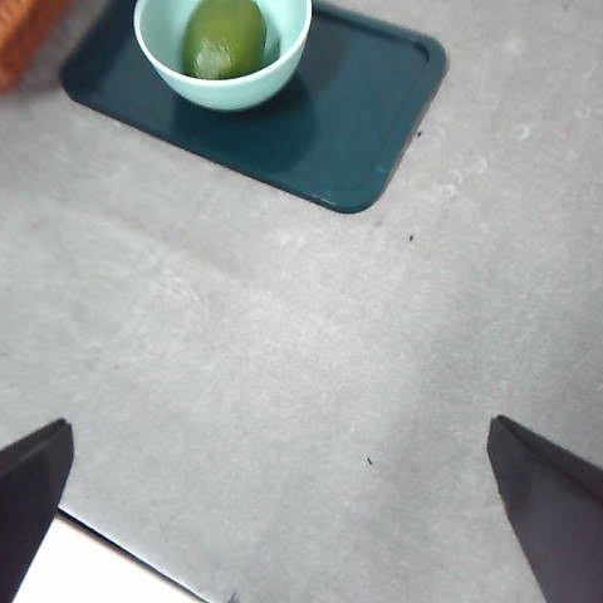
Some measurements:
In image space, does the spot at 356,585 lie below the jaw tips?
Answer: yes
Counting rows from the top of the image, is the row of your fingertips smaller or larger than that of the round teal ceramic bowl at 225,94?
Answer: larger
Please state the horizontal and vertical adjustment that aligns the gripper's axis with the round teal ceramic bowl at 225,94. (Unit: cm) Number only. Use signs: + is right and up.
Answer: -3.7, 6.3
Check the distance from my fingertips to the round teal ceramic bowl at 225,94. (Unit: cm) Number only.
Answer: 30.9
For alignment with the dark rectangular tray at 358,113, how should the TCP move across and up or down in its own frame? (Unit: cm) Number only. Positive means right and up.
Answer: 5.8, 4.8
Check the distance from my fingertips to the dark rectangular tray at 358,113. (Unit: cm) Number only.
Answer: 34.9
